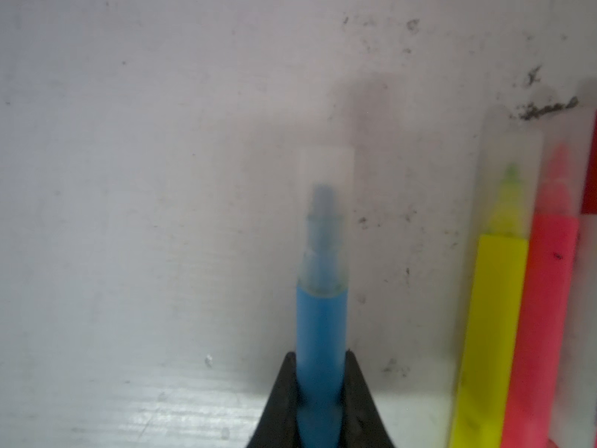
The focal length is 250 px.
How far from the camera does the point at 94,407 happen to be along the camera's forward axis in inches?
4.01

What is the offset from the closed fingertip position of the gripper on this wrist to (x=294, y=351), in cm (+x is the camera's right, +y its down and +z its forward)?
(-0.9, -0.2, 0.5)

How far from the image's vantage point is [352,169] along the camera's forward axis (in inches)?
3.72

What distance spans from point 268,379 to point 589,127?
14.9 centimetres

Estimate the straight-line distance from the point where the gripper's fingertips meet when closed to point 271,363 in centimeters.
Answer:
1.8

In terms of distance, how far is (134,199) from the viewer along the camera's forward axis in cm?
9.7

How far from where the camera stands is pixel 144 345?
3.94 inches

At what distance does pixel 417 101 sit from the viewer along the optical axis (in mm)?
93

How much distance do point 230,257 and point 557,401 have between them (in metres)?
0.13

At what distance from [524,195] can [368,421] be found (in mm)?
90

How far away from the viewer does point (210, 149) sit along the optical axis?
9.6 cm

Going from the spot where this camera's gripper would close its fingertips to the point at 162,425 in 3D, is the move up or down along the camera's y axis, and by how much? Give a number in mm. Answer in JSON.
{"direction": "down", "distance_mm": 23}

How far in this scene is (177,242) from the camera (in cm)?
9.8

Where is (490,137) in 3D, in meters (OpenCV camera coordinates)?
(0.076, -0.032, 0.092)

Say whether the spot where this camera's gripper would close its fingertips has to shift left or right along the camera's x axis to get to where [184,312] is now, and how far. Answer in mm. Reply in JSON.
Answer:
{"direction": "left", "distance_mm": 50}

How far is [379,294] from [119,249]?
0.10 m

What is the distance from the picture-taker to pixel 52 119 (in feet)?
0.32

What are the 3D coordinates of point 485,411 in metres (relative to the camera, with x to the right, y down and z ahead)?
(0.068, 0.064, 0.087)

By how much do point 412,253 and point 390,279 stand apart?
0.043ft

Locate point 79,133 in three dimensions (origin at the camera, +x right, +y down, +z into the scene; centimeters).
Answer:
(-7.7, -3.0, 9.7)

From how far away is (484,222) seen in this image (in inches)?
3.65

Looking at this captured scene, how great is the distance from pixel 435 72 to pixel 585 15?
6.5 centimetres
